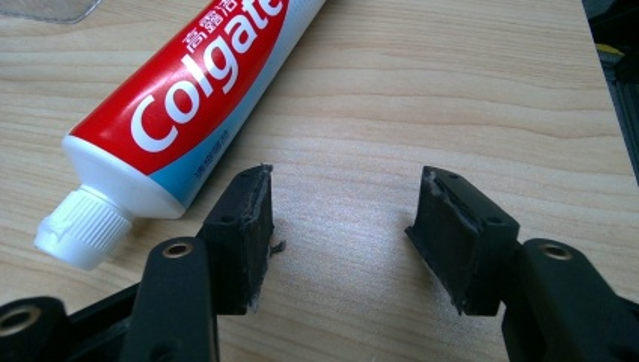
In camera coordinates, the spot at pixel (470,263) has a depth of 0.07 meters.
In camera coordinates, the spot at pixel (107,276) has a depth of 0.10 meters.
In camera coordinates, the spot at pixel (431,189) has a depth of 0.09 meters.
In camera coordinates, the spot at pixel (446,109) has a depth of 0.13 meters.
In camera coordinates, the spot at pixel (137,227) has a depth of 0.11 meters.
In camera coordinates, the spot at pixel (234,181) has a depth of 0.09 meters.
